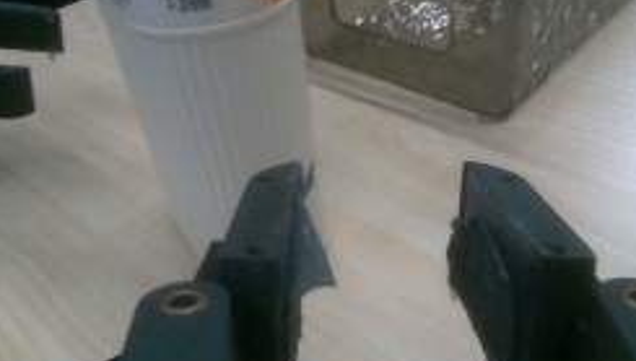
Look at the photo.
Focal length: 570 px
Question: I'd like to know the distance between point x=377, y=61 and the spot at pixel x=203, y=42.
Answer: 18.4 centimetres

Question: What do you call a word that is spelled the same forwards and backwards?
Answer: A word that reads the same in both directions is called a palindrome.

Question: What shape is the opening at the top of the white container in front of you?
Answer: Round

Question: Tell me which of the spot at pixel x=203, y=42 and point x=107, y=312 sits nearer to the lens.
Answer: the spot at pixel x=203, y=42

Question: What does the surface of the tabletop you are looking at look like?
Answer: It has a pale, streaky wood grain.

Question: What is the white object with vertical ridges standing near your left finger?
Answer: A cup

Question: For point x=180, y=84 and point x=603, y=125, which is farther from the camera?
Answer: point x=603, y=125

